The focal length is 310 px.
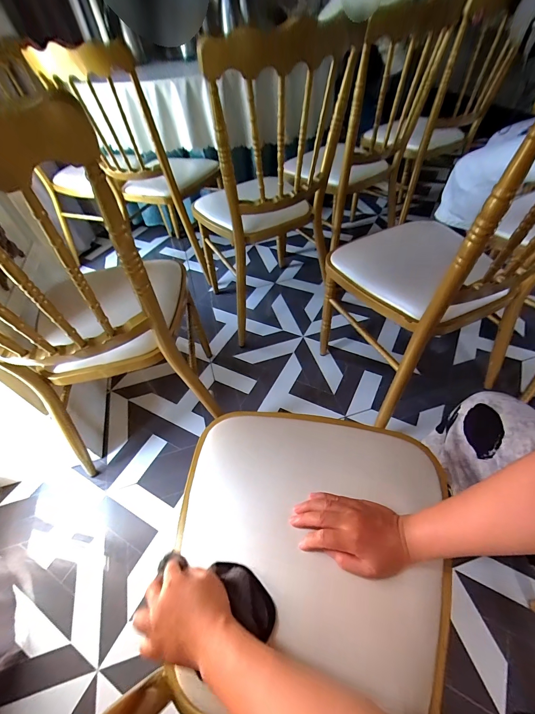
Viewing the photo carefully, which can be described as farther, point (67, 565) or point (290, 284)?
point (290, 284)

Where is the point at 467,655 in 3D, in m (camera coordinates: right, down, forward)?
(0.438, 0.655, 0.676)

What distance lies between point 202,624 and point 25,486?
95.4cm

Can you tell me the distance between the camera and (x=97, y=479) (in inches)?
39.04

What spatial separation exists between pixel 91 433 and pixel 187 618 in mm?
825

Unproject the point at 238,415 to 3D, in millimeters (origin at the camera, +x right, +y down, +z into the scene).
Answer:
(-54, 109, 577)

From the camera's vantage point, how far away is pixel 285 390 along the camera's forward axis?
3.680 feet

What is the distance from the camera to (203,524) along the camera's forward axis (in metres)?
0.477

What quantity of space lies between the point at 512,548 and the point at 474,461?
0.207 m

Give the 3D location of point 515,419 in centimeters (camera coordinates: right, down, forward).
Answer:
(37.0, 9.4, 45.9)

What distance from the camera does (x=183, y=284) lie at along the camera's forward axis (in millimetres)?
968

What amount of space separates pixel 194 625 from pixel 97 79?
147.2cm

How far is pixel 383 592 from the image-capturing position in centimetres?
41.9

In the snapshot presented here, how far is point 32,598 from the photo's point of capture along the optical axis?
80.3cm

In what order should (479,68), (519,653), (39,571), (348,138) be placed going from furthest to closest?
(479,68)
(348,138)
(39,571)
(519,653)

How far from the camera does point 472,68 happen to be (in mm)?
1076

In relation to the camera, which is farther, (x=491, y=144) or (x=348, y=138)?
(x=491, y=144)

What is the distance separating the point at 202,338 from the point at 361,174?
3.046 ft

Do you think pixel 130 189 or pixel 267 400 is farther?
pixel 130 189

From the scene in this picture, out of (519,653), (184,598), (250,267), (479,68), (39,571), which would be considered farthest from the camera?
(250,267)

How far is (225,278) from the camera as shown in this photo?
5.137ft

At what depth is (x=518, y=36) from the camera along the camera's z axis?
103.1 cm

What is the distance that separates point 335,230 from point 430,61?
56.3cm
